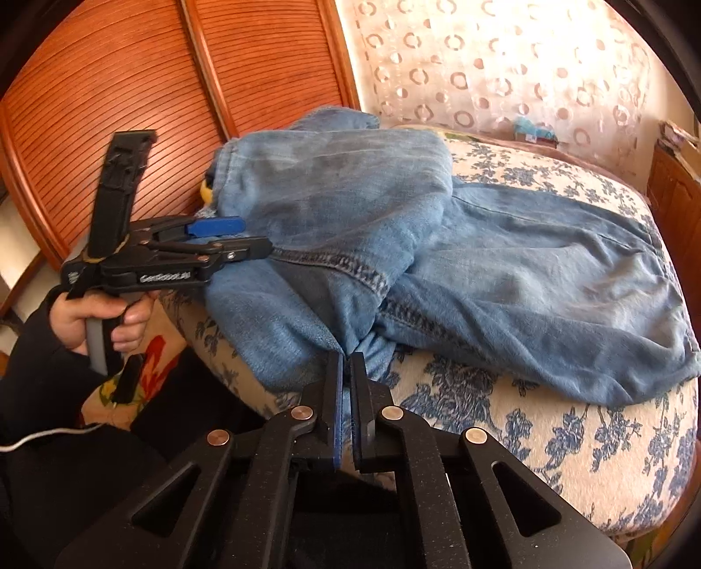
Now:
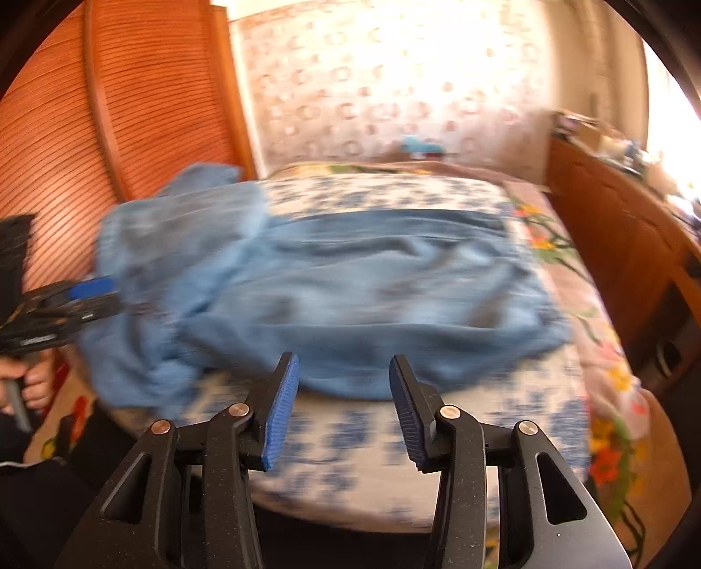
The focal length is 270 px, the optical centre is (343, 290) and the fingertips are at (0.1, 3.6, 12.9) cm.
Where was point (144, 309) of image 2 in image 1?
[334, 261]
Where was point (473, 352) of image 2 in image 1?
[653, 370]
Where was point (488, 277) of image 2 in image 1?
[657, 295]
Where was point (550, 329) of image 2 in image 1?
[695, 360]
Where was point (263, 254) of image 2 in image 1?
[453, 217]
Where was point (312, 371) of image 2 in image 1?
[543, 366]
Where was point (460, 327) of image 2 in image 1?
[652, 342]
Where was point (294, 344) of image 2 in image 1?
[524, 332]
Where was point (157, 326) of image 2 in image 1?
[367, 288]
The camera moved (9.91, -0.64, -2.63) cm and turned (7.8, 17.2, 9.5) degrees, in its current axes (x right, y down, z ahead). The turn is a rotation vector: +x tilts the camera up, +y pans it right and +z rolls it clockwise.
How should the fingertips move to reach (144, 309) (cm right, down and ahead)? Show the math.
In image 1: (334, 261)
Lens distortion: too large to triangulate
Estimated depth ≈ 16.8 cm
Right of the camera ≈ -15.5 cm
Down from the camera ≈ 1.5 cm
Offset = (right, down, depth) − fingertips = (-15.5, 1.5, 16.8) − (0.1, 3.6, 12.9) = (-15.6, -2.1, 3.9) cm
Between the fingers? no
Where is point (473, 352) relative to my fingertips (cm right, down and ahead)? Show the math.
In image 1: (653, 370)
Lens distortion: too large to triangulate
Estimated depth ≈ 15.4 cm
Right of the camera ≈ 8.3 cm
Down from the camera ≈ 4.0 cm
Offset = (right, down, depth) − fingertips = (8.3, 4.0, 15.4) − (0.1, 3.6, 12.9) = (8.2, 0.4, 2.5) cm
Between the fingers? no
